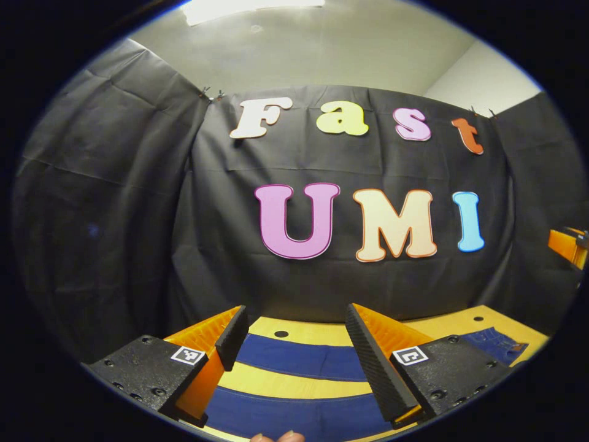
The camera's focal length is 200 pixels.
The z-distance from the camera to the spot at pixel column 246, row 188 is 67.9 centimetres.
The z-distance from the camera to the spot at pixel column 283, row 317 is 66.0 centimetres.
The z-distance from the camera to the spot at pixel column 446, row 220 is 59.6 centimetres.
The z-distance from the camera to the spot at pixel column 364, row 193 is 62.3 centimetres.
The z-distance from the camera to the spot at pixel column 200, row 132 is 75.1 centimetres.
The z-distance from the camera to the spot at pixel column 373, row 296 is 60.2 centimetres.
